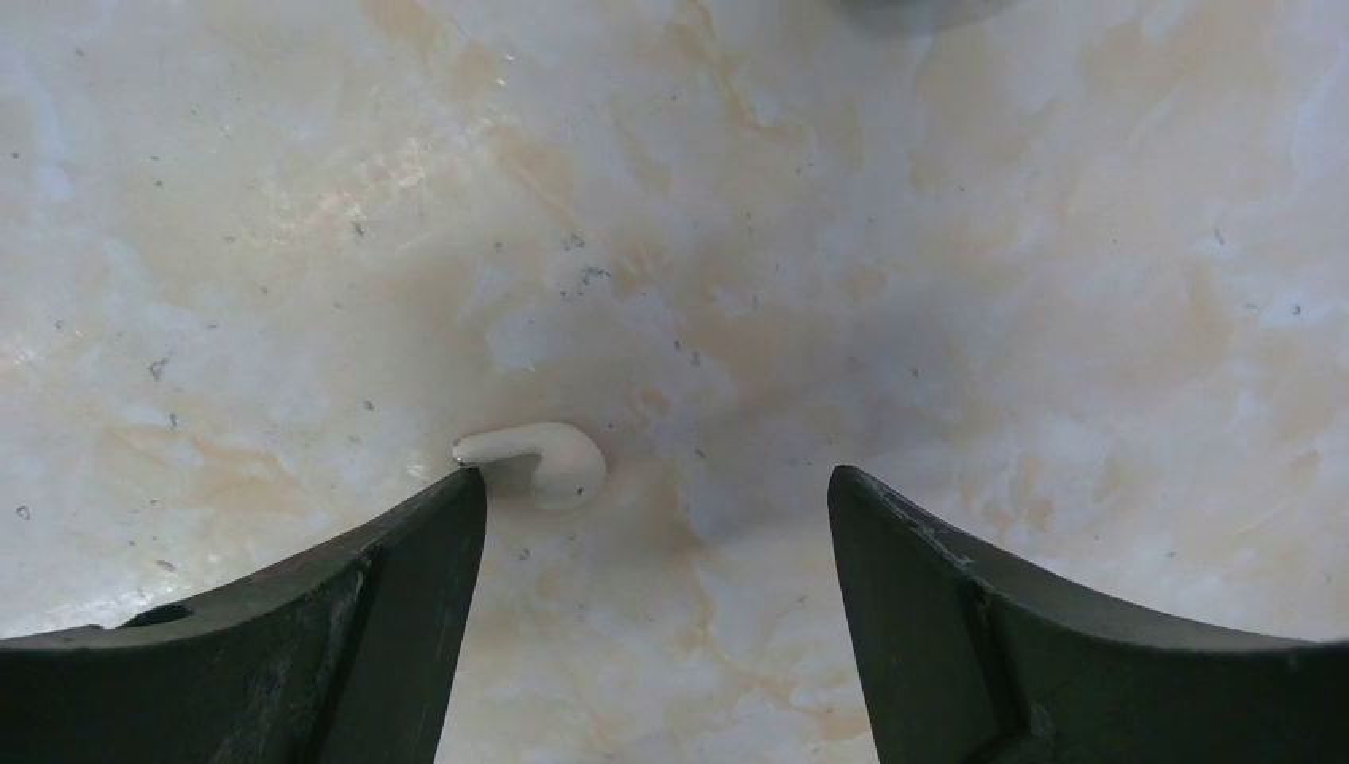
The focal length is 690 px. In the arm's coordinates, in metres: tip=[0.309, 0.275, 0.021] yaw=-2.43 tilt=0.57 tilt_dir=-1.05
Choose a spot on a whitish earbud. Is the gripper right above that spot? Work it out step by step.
Whitish earbud: pixel (568, 473)
Going straight down, the gripper lands at: (653, 470)
Offset right in the image ≈ -0.020 m
Offset up in the image ≈ 0.000 m
Image right, in the arm's axes = (cos(yaw), sin(yaw)) = (cos(-2.43), sin(-2.43)) = (-0.757, -0.653)
Image up, in the arm's axes = (-sin(yaw), cos(yaw)) = (0.653, -0.757)
Move = offset right × image right + offset up × image up = -0.020 × (-0.757, -0.653) + 0.000 × (0.653, -0.757) = (0.015, 0.013) m
Target = tip + move = (0.309, 0.275) + (0.015, 0.013) = (0.324, 0.288) m
Length of the move = √(0.015² + 0.013²) = 0.01985 m
Lined up (within 0.02 m)? 0.01985 < 0.02, so yes
